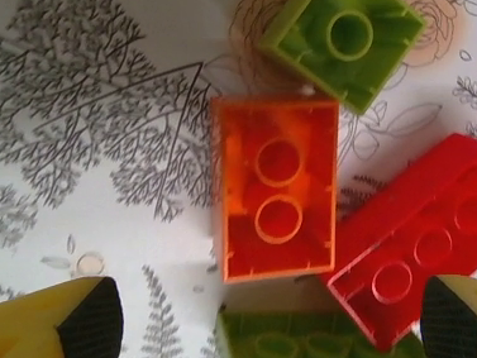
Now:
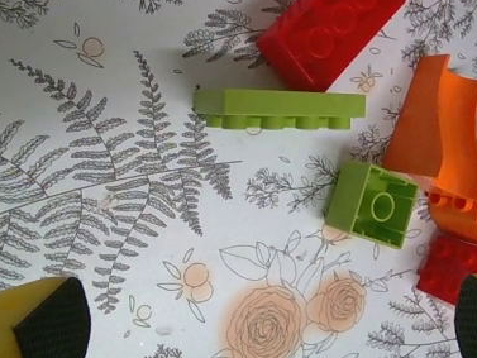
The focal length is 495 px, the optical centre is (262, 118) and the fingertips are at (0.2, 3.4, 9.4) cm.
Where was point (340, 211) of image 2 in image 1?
out of view
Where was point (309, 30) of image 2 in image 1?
[378, 263]
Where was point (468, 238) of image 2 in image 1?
out of view
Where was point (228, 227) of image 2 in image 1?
out of view
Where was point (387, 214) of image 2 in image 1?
out of view
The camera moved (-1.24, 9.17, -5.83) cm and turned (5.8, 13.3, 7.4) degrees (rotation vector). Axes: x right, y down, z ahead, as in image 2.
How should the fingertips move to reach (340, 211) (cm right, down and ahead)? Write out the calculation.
Same point in image 1: out of view, so can't triangulate
Depth ≈ 21.9 cm
Right of the camera = (x - centre x) · depth / focal length = (340 - 262) · 21.9 / 495 = 3.5 cm
Down from the camera = (y - centre y) · depth / focal length = (211 - 118) · 21.9 / 495 = 4.1 cm
Offset = (right, down, depth) - fingertips = (3.5, 4.1, 21.9) - (0.2, 3.4, 9.4) = (3.3, 0.7, 12.5) cm
Between the fingers? no
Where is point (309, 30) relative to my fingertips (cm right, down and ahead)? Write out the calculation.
Same point in image 1: (378, 263)
Lens distortion: small
Without the rotation = (378, 263) rotated by (-5.8, -13.3, -7.4) degrees = (284, 305)
Disparity in y = 305 - 30 = 275 px
Pixels from centre = 305 - 118 = 187 px
Depth = (focal length · move down - pixels from centre · move ahead) / disparity = (495 · 9.17 - 187 · (-5.83)) / 275 = (4539.15 - (-1090.21)) / 275 = 5629.36 / 275 = 20.5 cm
Right of the camera = (x - centre x) · depth / focal length = (309 - 262) · 20.5 / 495 = 1.9 cm
Down from the camera = (y - centre y) · depth / focal length = (30 - 118) · 20.5 / 495 = -3.6 cm
Offset = (right, down, depth) - fingertips = (1.9, -3.6, 20.5) - (0.2, 3.4, 9.4) = (1.7, -7.0, 11.1) cm
Between the fingers? no
